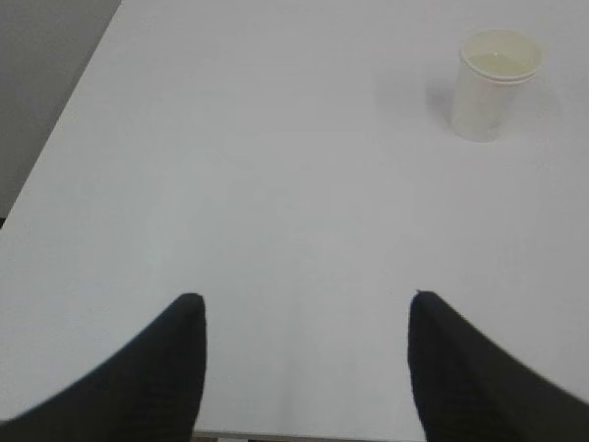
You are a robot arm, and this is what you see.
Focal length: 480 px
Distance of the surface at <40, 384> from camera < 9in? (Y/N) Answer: N
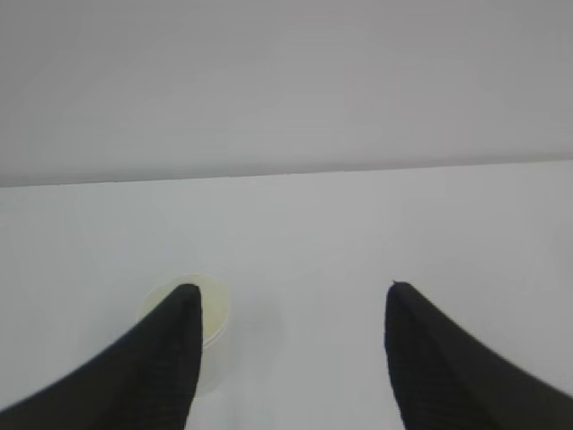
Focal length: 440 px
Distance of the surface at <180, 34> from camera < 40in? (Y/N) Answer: Y
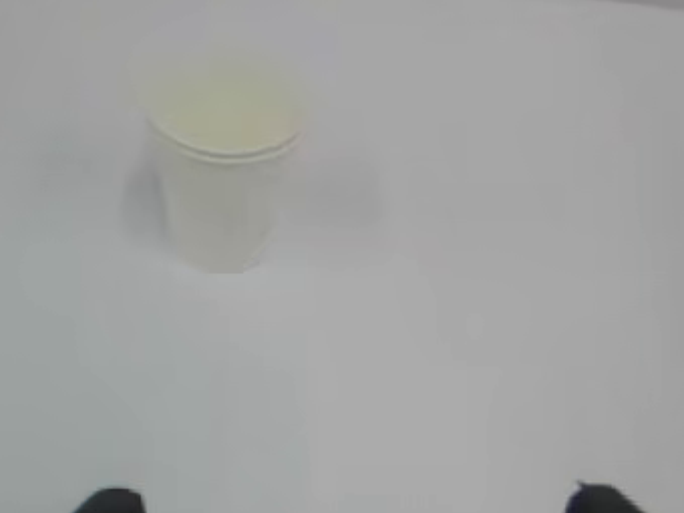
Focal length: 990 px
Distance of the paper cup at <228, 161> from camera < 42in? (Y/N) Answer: Y
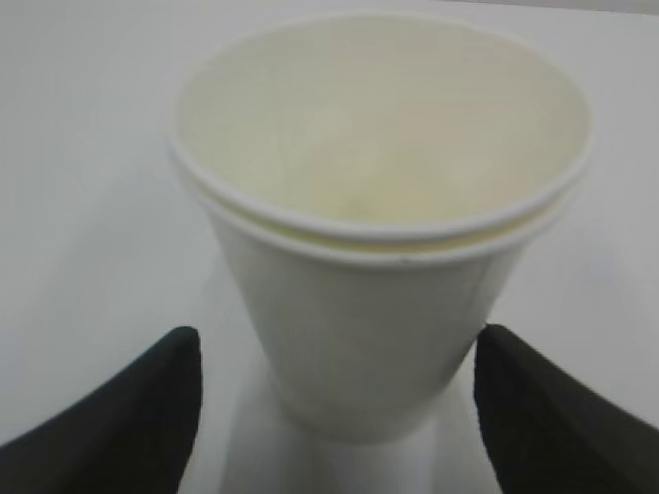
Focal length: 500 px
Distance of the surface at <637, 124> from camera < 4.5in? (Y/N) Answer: N
